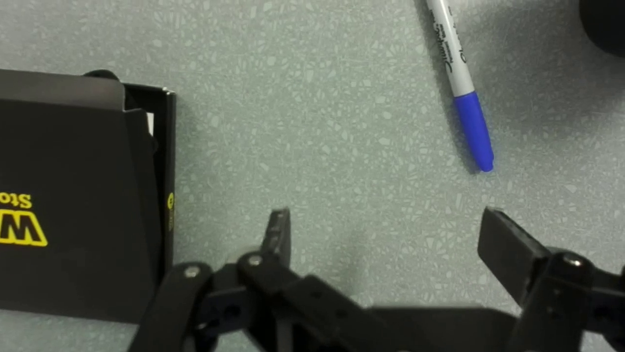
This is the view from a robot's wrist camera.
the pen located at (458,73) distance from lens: 0.225m
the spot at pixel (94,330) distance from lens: 0.283m
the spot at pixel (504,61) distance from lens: 0.224m
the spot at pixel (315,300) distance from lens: 0.089m
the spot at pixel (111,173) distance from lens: 0.198m
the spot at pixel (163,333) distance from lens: 0.085m
